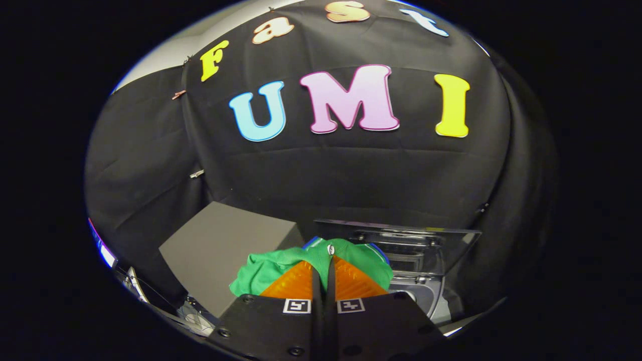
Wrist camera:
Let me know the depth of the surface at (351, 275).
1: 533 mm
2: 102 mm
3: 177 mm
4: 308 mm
2
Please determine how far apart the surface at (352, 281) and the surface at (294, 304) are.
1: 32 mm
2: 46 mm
2
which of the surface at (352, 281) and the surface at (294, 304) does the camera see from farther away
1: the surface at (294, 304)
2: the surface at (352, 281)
2
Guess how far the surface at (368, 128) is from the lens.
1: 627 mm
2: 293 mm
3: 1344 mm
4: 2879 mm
1
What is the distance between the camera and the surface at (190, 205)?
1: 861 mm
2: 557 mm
1
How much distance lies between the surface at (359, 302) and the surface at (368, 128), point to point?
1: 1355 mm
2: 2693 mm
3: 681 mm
3
